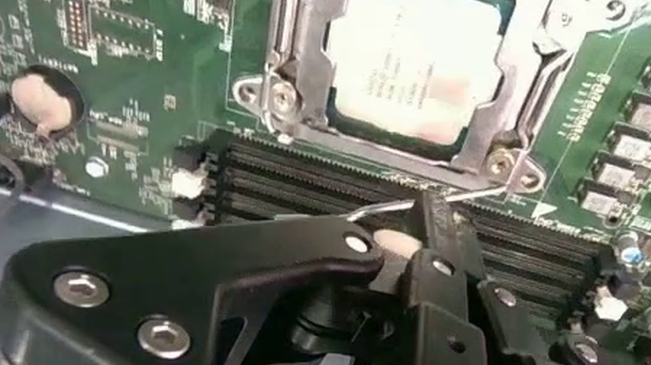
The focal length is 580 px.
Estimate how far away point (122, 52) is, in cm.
18.0
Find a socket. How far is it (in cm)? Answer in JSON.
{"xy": [299, 36], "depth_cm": 16.3}
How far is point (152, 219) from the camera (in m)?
0.223
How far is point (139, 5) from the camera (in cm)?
17.0
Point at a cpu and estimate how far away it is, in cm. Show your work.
Pixel: (409, 51)
Edge pixels: (332, 32), (494, 86)
Size in the image = √((494 − 332)² + (86 − 32)²) = 171 px
Real size ≈ 4.8 cm
Depth = focal length × real size ÷ size in the image = 580 × 4.8 ÷ 171 = 16.3 cm
